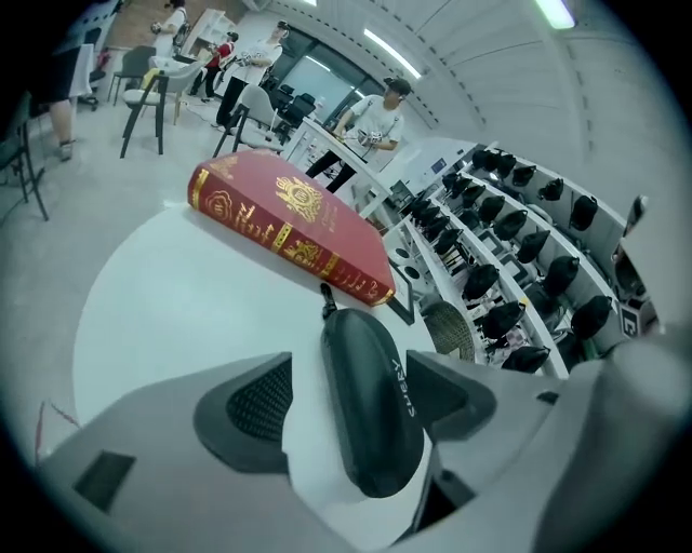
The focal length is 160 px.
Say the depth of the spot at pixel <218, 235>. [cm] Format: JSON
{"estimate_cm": 13.3}
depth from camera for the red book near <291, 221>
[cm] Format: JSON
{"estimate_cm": 15.6}
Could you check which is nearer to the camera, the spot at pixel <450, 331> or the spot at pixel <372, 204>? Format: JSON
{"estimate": "spot at pixel <450, 331>"}
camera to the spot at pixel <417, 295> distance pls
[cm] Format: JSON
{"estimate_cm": 159.2}
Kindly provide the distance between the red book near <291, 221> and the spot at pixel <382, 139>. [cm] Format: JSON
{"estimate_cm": 171.8}
